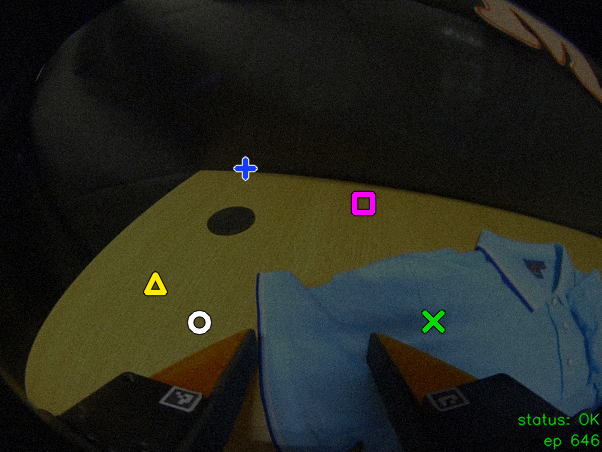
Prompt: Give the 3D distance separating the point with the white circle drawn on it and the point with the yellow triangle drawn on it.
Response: Best guess: 6.0 centimeters.

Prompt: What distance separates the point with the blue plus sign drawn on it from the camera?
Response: About 33.9 centimeters.

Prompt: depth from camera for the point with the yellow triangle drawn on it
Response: Looks like 16.3 centimeters.

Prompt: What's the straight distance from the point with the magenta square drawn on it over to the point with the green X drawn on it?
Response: About 16.6 centimeters apart.

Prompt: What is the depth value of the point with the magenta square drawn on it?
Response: Close to 26.6 centimeters.

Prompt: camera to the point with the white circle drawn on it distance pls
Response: I'd estimate 13.7 centimeters.

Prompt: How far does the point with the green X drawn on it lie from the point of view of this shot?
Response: About 14.1 centimeters from the camera.

